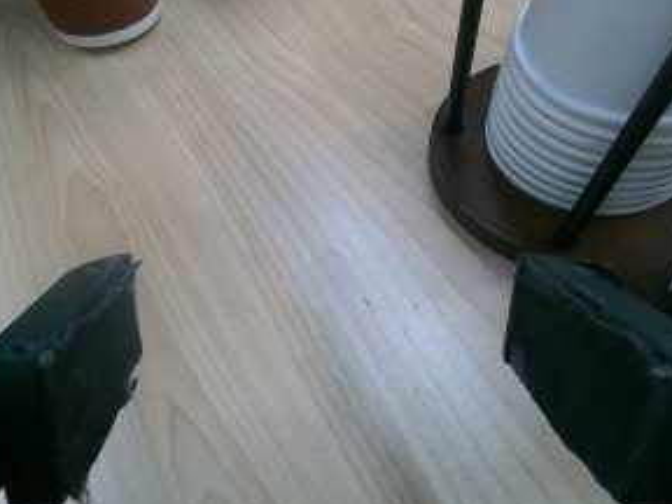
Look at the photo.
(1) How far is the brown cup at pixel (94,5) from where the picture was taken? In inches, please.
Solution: 10.0 in.
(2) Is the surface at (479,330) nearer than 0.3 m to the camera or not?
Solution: Yes
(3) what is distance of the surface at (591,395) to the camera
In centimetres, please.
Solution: Approximately 7.8 cm.
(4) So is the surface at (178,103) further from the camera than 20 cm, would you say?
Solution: Yes
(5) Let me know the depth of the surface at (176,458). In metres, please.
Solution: Approximately 0.166 m.
